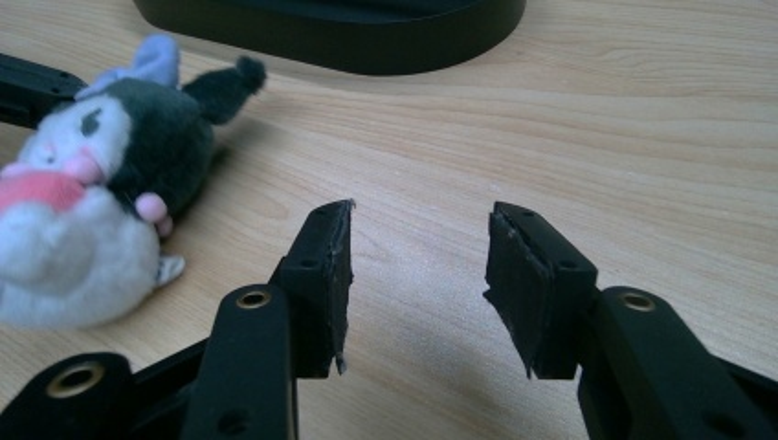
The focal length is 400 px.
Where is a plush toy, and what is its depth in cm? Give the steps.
Location: (107, 173)
Opposite edges: (45, 327), (170, 39)
Span in pixels = sqrt((170 - 45)^2 + (327 - 39)^2) = 314 px
Physical span: about 11.2 cm
Distance = focal length * physical span / span in pixels = 400 * 11.2 / 314 = 14.3 cm
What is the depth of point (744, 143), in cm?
16.3
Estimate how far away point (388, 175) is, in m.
0.174
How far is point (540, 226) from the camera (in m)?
0.085
